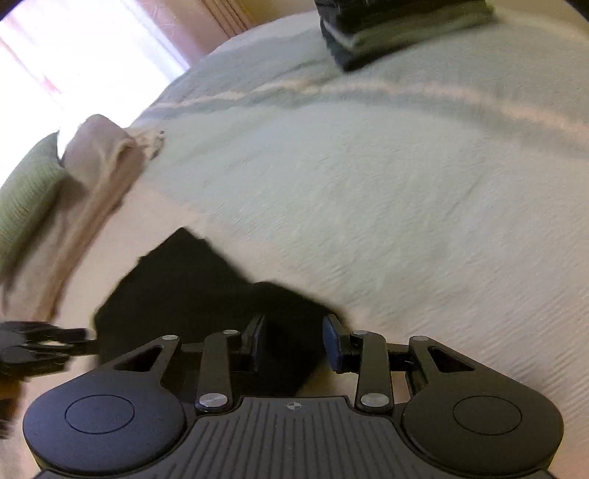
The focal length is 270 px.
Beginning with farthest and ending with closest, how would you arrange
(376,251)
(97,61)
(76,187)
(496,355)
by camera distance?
(97,61) > (76,187) > (376,251) > (496,355)

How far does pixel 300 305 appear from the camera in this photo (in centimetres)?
18.6

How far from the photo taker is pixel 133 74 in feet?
3.788

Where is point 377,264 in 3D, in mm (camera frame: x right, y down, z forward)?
(69, 6, 204)

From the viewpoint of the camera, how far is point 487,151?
0.201 meters

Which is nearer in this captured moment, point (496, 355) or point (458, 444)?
point (458, 444)

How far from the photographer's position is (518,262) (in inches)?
5.91

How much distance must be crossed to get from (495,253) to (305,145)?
0.793 feet

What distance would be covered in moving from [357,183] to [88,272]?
50.7cm

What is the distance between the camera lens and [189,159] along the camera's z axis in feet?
1.462

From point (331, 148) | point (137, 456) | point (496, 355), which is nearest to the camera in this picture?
point (137, 456)

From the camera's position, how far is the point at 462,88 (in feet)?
0.805

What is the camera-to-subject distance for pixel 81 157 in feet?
1.625

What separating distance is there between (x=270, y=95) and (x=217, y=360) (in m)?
0.478

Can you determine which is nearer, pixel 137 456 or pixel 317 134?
pixel 137 456

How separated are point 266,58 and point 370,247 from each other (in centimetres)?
59.8

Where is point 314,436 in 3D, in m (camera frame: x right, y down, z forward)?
(0.006, 0.036, 0.047)

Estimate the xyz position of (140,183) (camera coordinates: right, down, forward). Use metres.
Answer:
(-0.309, -0.154, 0.515)

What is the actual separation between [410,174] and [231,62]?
0.714 meters

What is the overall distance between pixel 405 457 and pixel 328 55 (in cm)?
58.1

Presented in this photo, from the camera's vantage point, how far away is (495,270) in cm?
15.8

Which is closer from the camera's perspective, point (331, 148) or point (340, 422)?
point (340, 422)

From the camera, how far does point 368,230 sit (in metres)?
0.222
